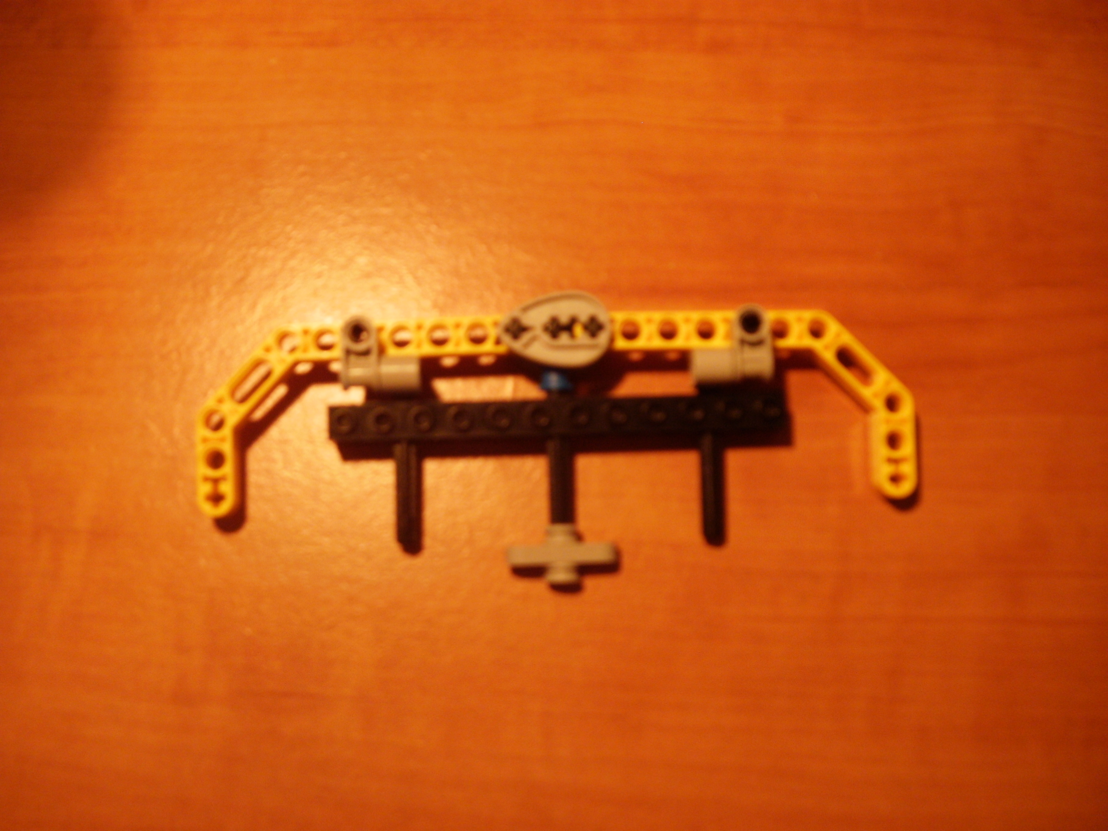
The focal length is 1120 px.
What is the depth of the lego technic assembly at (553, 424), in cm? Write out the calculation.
Opposite edges: (197, 441), (917, 441)
Physical size ≈ 15.1 cm
Size in pixels = 917 - 197 = 720 px
Depth = focal length · physical size / size in pixels = 1120 · 15.1 / 720 = 23.5 cm
